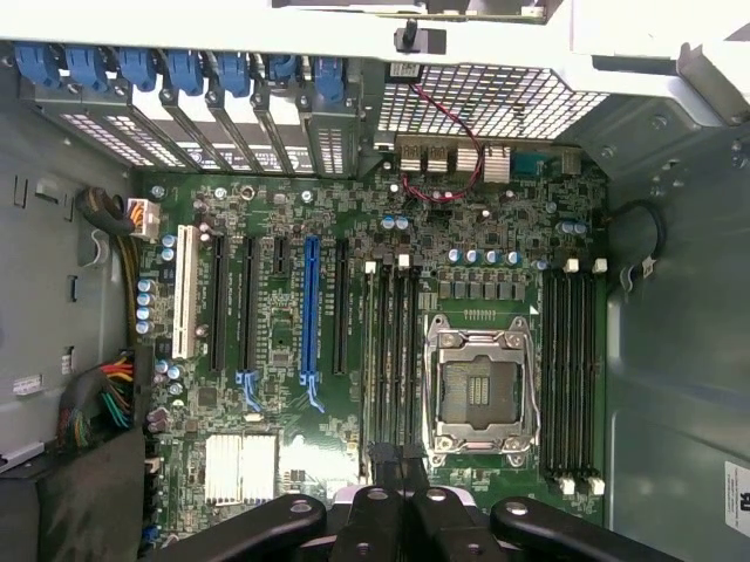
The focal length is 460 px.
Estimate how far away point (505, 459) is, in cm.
31.8
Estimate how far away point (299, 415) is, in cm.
31.2
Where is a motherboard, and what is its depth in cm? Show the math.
Location: (326, 319)
Endpoints: (155, 358), (603, 341)
Apparent size = √((603 - 155)² + (358 - 341)²) = 448 px
Actual size ≈ 30.9 cm
Depth = focal length × actual size / apparent size = 460 × 30.9 / 448 = 31.7 cm
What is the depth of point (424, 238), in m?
0.322
